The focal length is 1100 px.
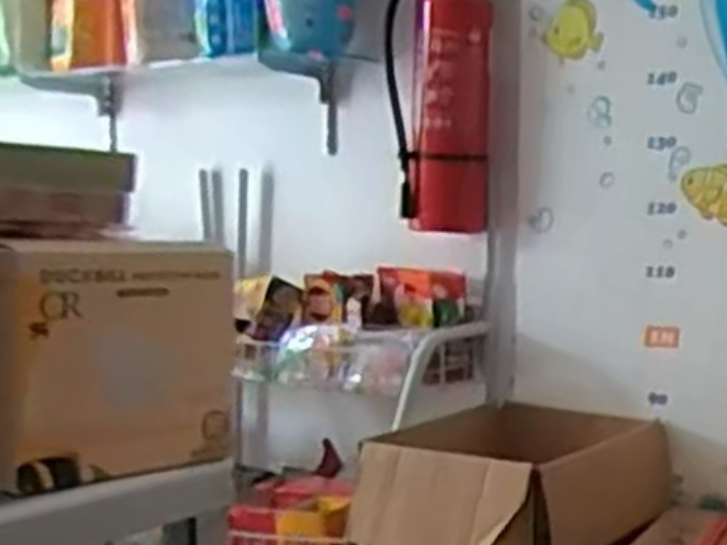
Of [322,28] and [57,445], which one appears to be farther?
[322,28]

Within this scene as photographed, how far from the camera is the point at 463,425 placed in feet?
5.68

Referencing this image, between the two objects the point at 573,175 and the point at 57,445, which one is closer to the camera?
the point at 57,445

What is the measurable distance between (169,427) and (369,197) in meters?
1.57

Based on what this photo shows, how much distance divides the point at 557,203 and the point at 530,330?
0.21 metres

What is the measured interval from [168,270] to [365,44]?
157.5 centimetres

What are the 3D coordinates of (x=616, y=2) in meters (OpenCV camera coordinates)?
(0.401, -0.428, 1.731)

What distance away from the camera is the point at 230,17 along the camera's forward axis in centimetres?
208.5

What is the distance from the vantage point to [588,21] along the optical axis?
1.76 meters

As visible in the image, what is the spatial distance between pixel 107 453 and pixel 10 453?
48mm

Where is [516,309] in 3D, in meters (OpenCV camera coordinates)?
(0.255, 0.062, 1.817)

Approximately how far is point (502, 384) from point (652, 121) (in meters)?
0.51

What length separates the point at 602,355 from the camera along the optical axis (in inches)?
67.57

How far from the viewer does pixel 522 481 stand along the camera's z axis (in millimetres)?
1372

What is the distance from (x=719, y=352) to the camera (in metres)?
1.61

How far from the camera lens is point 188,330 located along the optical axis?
0.61 m

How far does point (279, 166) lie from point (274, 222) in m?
0.11

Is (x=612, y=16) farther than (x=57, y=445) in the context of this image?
Yes

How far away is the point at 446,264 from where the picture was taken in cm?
186.7

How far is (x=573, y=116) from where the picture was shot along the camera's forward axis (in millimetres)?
1769

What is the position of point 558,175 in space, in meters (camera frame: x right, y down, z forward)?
(0.319, -0.158, 1.785)
